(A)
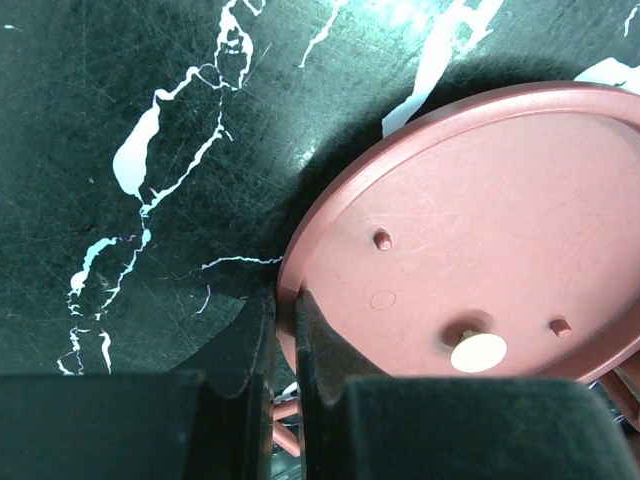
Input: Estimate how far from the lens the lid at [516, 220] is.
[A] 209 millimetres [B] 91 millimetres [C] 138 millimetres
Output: C
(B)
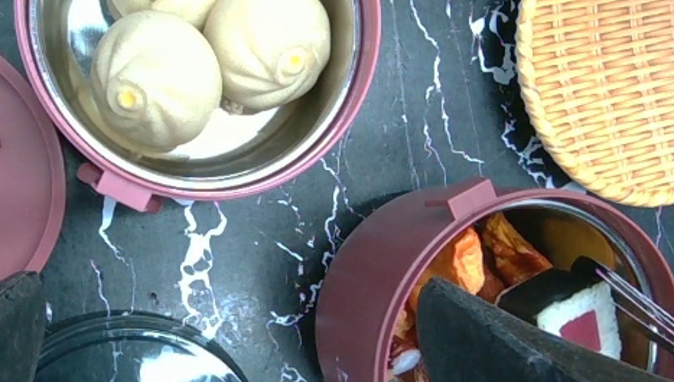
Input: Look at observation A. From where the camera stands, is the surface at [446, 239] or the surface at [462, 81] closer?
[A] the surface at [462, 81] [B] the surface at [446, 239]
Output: A
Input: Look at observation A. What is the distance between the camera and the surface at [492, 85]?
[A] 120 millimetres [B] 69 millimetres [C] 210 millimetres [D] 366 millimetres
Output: A
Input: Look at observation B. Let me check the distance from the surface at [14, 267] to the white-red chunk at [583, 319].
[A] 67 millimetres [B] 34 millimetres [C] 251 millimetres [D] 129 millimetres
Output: C
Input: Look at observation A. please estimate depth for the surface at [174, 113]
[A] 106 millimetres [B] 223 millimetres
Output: A
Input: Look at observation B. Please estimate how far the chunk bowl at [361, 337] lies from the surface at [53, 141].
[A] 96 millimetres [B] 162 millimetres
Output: B
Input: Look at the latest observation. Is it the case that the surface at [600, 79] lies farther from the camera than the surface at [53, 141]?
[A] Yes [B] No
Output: A
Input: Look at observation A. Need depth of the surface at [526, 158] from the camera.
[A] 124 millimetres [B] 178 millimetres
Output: A
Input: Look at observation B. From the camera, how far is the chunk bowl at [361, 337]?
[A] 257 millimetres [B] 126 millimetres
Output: A
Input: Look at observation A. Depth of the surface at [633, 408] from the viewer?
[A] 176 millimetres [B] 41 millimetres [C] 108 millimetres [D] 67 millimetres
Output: A
